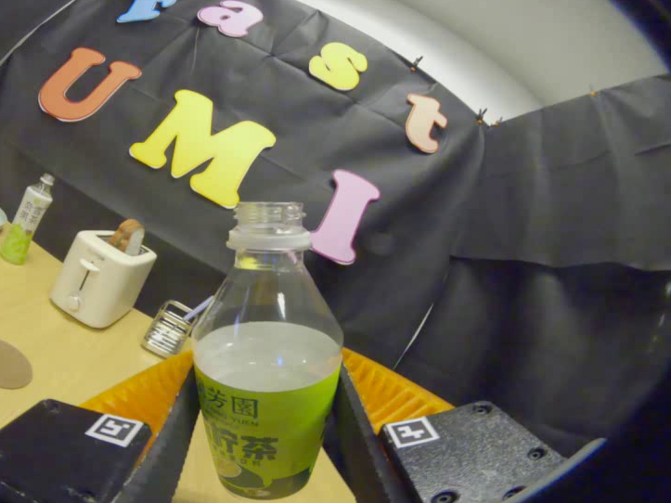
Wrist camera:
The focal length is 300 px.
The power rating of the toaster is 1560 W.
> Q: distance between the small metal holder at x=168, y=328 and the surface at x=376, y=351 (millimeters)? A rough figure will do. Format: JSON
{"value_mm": 628}
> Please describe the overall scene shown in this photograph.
A gripper with black and orange parts holds a clear plastic bottle with a green label above a light wooden surface. A white toaster, a small metal object and another bottle stand on the surface to the left. Behind them hangs a black covering decorated with large colourful letters.
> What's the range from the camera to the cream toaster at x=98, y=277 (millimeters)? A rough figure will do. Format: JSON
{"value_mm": 390}
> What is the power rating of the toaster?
1560 W
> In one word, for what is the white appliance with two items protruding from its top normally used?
Toasting
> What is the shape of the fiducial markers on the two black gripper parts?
Square
